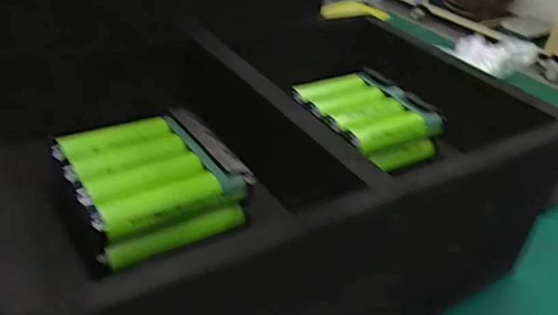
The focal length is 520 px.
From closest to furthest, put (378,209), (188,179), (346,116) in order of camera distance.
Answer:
(378,209) → (188,179) → (346,116)

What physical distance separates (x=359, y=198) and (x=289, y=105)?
0.493 feet

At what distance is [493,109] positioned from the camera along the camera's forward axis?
2.364ft

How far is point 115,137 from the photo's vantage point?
49.4 centimetres

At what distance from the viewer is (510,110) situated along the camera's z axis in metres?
0.701

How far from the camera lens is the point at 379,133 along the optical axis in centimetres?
57.3

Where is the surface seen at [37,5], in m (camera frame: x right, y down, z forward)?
(-0.260, -0.163, 0.559)

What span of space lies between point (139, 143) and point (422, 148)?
0.336m

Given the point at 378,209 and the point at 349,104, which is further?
the point at 349,104

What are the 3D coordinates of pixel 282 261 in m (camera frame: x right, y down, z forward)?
(0.002, 0.073, 0.362)

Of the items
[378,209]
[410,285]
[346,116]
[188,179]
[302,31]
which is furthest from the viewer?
[302,31]

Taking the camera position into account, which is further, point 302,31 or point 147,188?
point 302,31

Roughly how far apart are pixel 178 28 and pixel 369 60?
12.13 inches

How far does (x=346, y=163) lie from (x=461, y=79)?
0.348 metres

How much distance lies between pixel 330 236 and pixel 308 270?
33 millimetres

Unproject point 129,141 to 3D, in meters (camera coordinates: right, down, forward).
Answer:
(-0.141, -0.015, 0.491)

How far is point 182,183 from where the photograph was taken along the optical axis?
450 mm

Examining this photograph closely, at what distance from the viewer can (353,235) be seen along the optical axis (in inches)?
15.62

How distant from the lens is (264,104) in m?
0.522

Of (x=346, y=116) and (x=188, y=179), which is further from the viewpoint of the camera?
(x=346, y=116)

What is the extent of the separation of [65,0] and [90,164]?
216mm

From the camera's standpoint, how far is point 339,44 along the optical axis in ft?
2.492

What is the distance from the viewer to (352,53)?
2.514 ft
